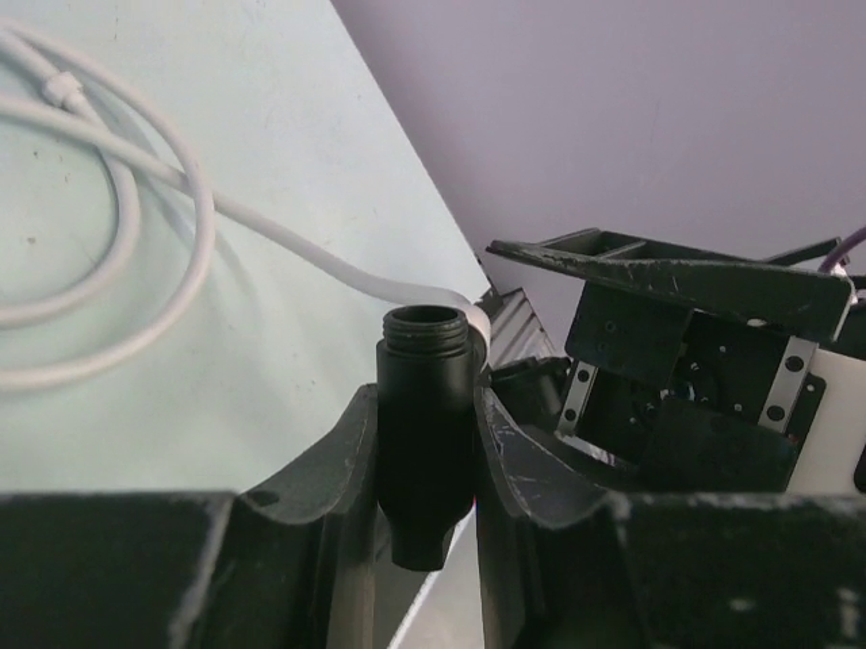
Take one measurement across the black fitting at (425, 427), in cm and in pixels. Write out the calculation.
True size ~ 6.5 cm
Endpoints: (424, 571), (427, 306)
Size in the image = sqrt((427 - 424)**2 + (571 - 306)**2) = 265 px
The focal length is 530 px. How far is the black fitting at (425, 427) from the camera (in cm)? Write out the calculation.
Distance = focal length * true size / size in the image = 530 * 6.5 / 265 = 13.0 cm
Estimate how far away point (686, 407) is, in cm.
21.6
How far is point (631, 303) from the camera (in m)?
0.237
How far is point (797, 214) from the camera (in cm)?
64.9
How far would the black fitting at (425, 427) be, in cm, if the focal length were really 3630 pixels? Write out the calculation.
Distance = focal length * true size / size in the image = 3630 * 6.5 / 265 = 89.0 cm
